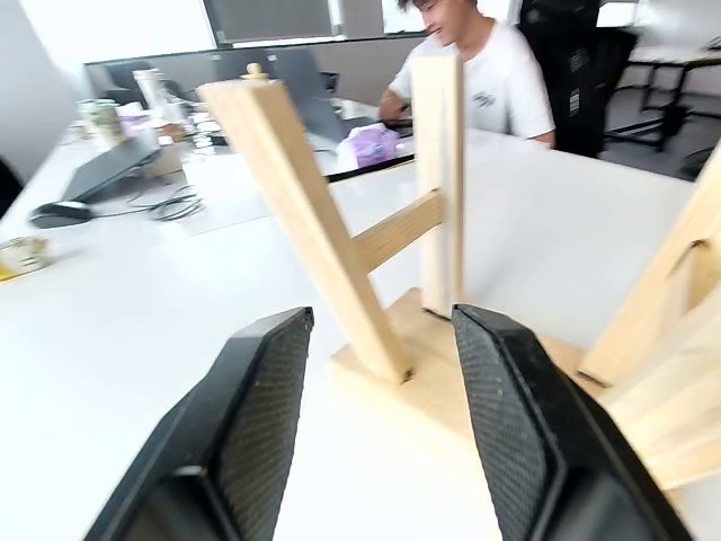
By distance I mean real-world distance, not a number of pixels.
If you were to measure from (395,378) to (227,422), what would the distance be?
21.1cm

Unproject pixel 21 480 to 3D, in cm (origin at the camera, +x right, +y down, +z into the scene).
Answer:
(-26.2, 14.1, 24.9)

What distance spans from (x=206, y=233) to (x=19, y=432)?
0.356m

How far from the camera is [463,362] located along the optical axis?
0.093m

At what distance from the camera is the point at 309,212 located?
0.544 feet

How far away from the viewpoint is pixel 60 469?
0.256 meters

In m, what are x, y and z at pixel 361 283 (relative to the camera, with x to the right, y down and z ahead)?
(-0.006, -0.005, 0.200)

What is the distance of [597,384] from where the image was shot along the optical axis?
0.248 meters

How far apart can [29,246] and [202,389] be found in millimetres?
624

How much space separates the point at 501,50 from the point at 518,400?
117.2cm

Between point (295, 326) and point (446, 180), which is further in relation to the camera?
point (446, 180)

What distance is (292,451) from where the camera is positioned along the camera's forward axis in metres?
0.082

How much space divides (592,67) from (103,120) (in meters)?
1.387

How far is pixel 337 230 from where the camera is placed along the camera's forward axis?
0.177m

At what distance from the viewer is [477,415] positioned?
0.265 feet

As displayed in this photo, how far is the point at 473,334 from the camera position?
8.2 centimetres

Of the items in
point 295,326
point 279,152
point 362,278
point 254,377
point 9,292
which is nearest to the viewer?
point 254,377

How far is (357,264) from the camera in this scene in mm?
194

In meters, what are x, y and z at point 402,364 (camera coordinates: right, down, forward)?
(0.023, 0.055, 0.256)

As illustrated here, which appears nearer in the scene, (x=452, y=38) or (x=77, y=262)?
(x=77, y=262)

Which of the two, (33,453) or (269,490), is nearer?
(269,490)

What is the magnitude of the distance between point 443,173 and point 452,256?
64mm

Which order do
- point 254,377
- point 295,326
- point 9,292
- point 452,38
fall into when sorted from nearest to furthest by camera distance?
1. point 254,377
2. point 295,326
3. point 9,292
4. point 452,38
